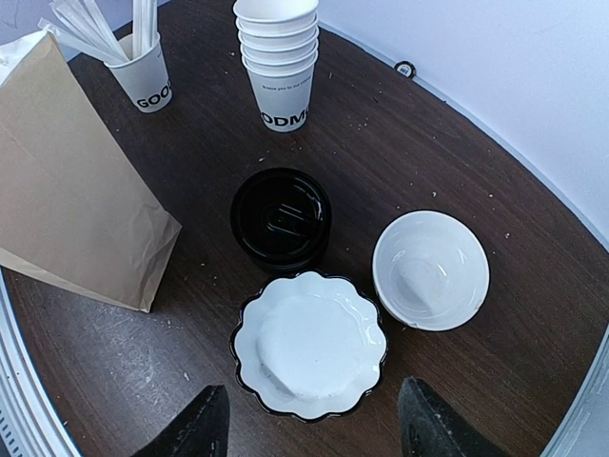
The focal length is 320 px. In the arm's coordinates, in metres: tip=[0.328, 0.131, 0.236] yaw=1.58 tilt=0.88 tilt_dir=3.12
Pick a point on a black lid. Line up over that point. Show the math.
Black lid: at (280, 209)
Spot straight below the gripper: (308, 384)
Error right in the image ≈ -0.024 m
Error up in the image ≈ 0.155 m
Image right, in the arm's axes = (cos(yaw), sin(yaw)) = (cos(1.58), sin(1.58)) = (-0.009, 1.000)
Image up, in the arm's axes = (-sin(yaw), cos(yaw)) = (-1.000, -0.009)
Move = error right × image right + error up × image up = -0.024 × (-0.009, 1.000) + 0.155 × (-1.000, -0.009) = (-0.155, -0.025) m
Target = tip + move = (0.328, 0.131) + (-0.155, -0.025) = (0.173, 0.106) m
Length of the move = √((-0.155)² + (-0.025)²) = 0.157 m
Lined up before moving (within 0.02 m)? 0.157 ≥ 0.02, so no
